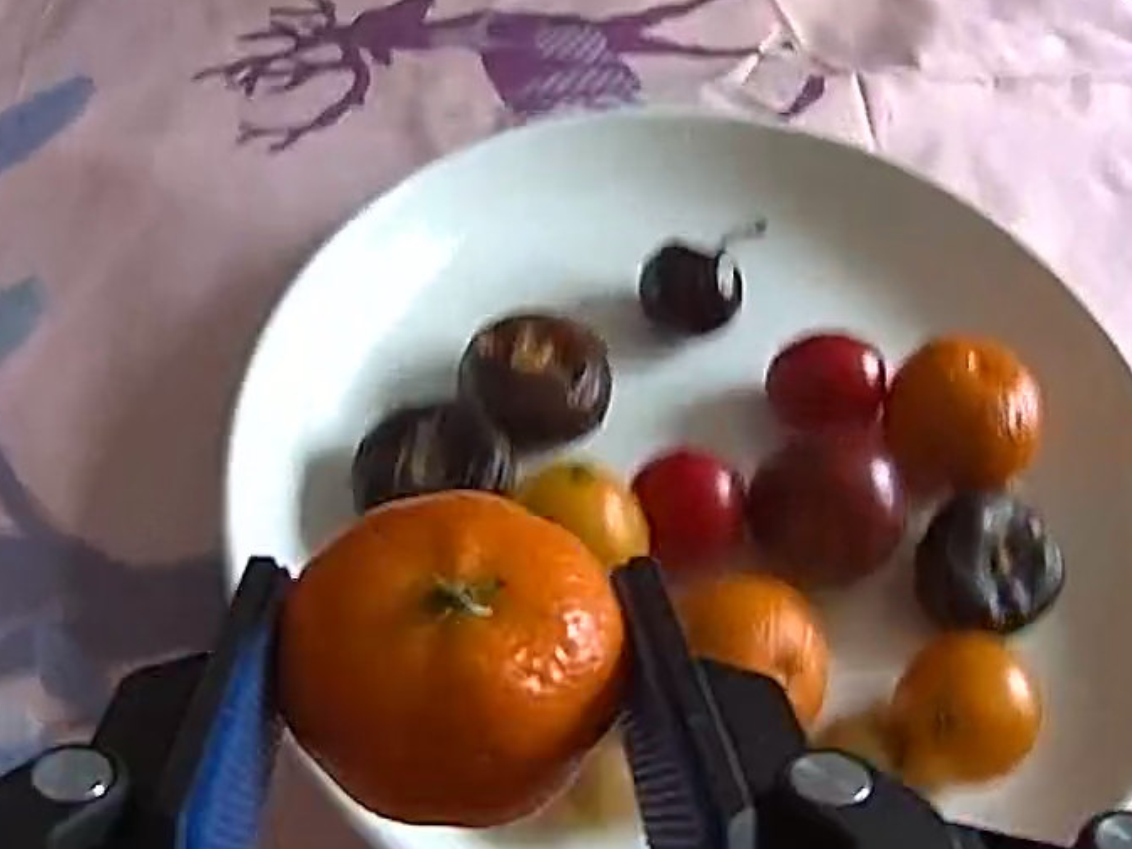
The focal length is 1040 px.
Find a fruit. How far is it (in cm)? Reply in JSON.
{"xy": [449, 644], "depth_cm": 9.8}
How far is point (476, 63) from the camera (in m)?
0.387
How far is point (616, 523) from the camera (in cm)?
21.8
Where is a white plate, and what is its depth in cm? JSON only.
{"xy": [544, 212], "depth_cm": 31.0}
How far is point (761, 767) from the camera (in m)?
0.078
